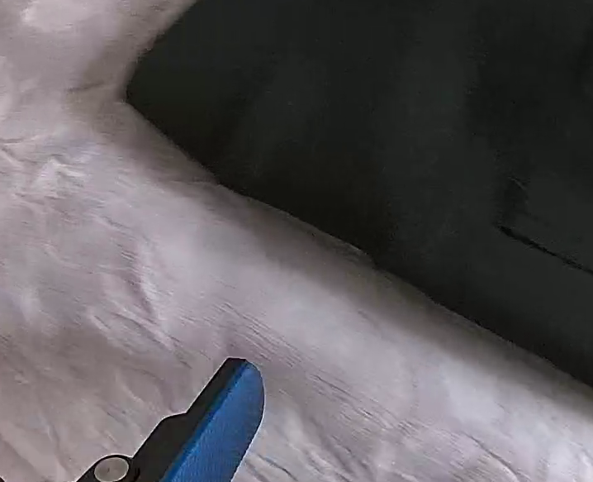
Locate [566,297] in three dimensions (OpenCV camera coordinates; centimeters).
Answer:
(8.3, 1.8, 14.0)

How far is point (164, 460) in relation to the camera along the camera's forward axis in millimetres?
81

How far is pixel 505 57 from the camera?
6.28 inches

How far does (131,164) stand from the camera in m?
0.17

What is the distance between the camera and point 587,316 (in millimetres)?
139

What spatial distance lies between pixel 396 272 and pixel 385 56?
0.240 ft

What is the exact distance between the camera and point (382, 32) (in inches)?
6.49

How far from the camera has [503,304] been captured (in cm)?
14.3

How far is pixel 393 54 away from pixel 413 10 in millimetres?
20

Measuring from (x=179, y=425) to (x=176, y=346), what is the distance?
2.82 inches

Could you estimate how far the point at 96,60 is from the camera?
180 mm

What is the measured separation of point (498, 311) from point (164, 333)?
0.11 metres

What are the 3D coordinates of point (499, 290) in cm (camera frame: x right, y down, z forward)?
(6.0, 1.5, 14.3)

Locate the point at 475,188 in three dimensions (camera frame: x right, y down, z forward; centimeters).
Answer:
(5.5, -1.6, 15.0)

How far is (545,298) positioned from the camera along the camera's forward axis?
0.462 feet

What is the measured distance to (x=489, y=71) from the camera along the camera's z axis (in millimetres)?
160
